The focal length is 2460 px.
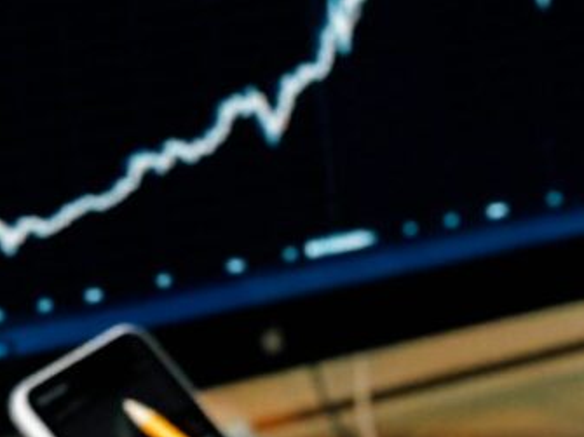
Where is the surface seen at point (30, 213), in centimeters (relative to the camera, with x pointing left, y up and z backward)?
(11, 0, -104)

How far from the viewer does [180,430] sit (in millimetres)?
1025

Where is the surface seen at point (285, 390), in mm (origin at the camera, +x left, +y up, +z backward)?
(3, -91, -1306)

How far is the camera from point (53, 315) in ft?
3.45

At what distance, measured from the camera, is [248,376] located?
3.56 feet

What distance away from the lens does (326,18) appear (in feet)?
3.50

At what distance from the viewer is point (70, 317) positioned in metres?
1.05

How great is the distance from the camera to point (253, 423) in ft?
4.25

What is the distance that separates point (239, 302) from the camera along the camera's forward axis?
1.08m

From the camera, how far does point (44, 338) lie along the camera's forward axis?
3.45 ft

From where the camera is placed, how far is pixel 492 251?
111 cm

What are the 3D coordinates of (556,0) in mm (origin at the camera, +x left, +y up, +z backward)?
(-119, 99, -1108)
